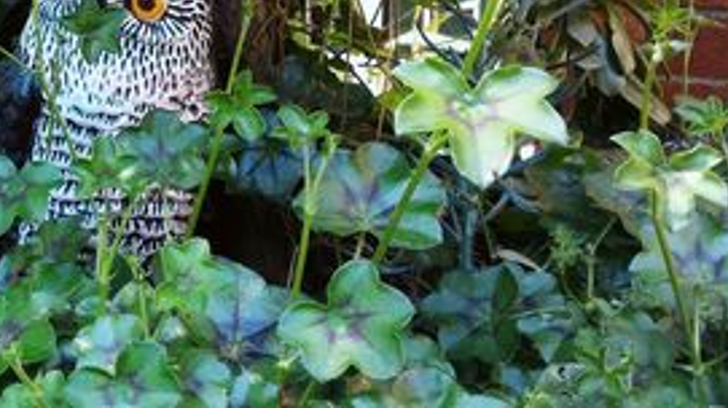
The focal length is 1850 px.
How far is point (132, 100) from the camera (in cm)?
173.9
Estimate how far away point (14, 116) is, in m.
1.856
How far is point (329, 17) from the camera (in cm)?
217.1
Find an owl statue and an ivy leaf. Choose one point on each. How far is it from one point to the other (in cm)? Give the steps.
Owl statue: at (111, 76), depth ≈ 174.4 cm
Ivy leaf: at (479, 114), depth ≈ 132.5 cm
Offset in the image plane ≈ 26.1 cm
Depth offset = 174.4 − 132.5 = 41.9 cm
Straight-line distance = √(offset in the image plane² + depth offset²) = √(26.1² + 41.9²) = 49.4 cm
